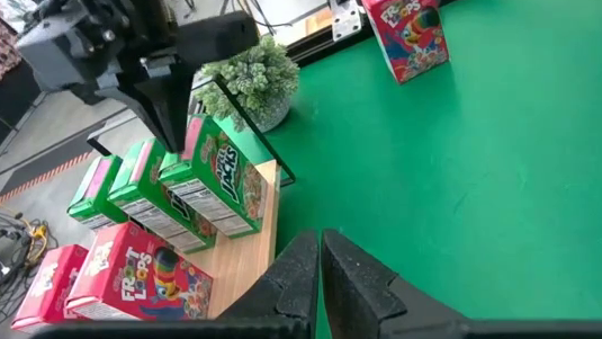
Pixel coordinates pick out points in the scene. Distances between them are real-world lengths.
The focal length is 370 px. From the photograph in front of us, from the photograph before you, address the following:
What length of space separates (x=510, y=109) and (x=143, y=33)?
365 millimetres

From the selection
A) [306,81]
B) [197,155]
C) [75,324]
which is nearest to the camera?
[75,324]

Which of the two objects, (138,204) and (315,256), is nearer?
(315,256)

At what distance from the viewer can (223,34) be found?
0.24 meters

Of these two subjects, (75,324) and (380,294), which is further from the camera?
(380,294)

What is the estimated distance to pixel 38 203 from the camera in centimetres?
289.1

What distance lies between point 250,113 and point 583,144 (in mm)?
375

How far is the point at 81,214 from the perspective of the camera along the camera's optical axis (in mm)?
365

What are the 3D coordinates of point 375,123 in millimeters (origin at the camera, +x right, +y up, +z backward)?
(96, 60, -480)

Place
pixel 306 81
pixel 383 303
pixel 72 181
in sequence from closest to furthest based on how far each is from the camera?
pixel 383 303
pixel 306 81
pixel 72 181

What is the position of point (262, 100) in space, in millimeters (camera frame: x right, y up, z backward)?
(-53, 95, -505)

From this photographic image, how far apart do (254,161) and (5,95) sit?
5611 mm

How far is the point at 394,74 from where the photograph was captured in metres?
0.49

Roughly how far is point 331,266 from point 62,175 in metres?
3.56

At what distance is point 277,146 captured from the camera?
0.55 meters

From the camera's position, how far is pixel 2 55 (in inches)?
185.02

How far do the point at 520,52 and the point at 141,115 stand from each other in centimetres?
42.6

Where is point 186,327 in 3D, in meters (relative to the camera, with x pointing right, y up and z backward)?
(-0.011, -0.015, -0.034)

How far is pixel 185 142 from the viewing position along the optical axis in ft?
1.10

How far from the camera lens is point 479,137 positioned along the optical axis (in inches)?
15.46

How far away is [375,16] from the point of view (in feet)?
1.43

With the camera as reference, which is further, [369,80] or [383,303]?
[369,80]

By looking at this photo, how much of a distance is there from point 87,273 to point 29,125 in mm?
5458
